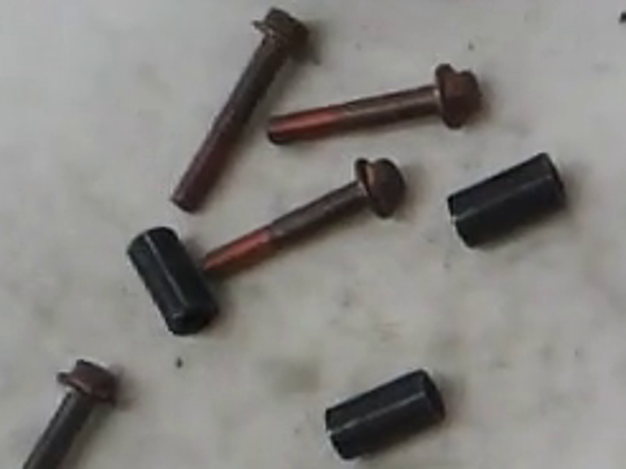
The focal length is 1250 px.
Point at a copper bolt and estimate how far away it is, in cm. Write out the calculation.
Position in the image: (283, 44)
Edge pixels: (173, 200), (294, 18)
Size in the image = √((294 - 173)² + (200 - 18)²) = 219 px
Real size ≈ 7.3 cm
Distance from the camera = focal length · real size / size in the image = 1250 · 7.3 / 219 = 41.7 cm
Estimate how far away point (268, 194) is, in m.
0.420
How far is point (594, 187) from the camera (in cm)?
38.6
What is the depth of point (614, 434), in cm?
37.1
